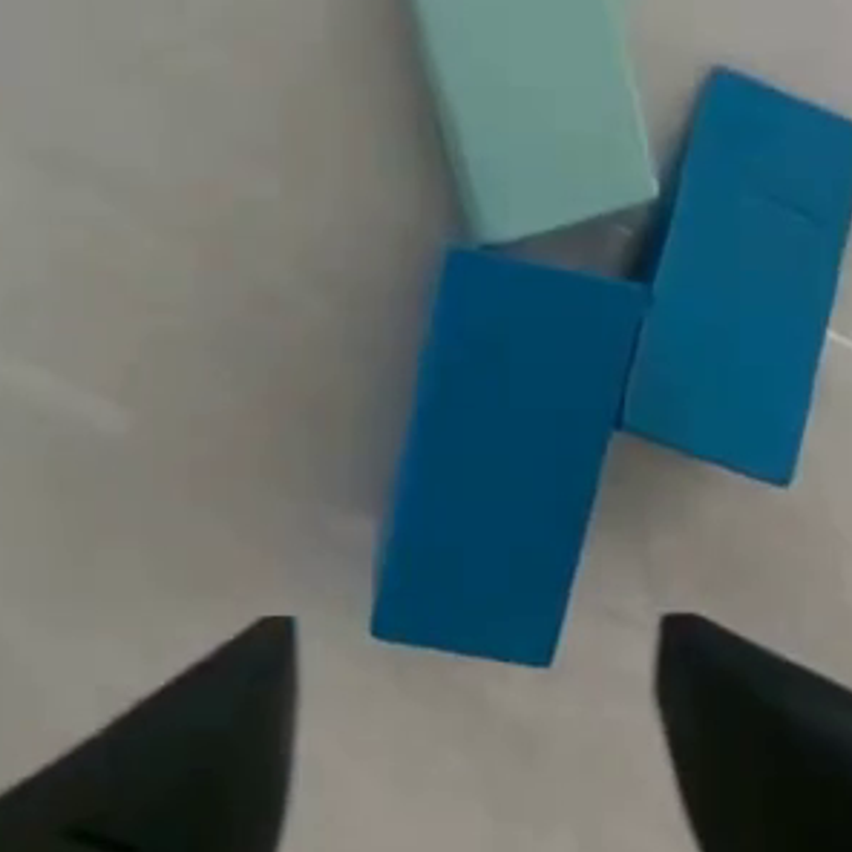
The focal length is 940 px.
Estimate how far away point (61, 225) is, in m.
0.161
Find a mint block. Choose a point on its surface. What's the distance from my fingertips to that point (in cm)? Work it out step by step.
Where the fingertips would meet: pixel (503, 663), depth: about 10.9 cm
Mint block: pixel (536, 110), depth: about 14.7 cm
Forward = object depth - fingertip depth = 14.7 - 10.9 = 3.8 cm
Right of the fingertips: about 0.9 cm
Down from the fingertips: about -8.0 cm
Distance = sqrt(forward^2 + right^2 + down^2) = sqrt(3.8^2 + 0.9^2 + (-8.0)^2) = 8.9 cm
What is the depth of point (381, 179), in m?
0.159
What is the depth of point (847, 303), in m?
0.163
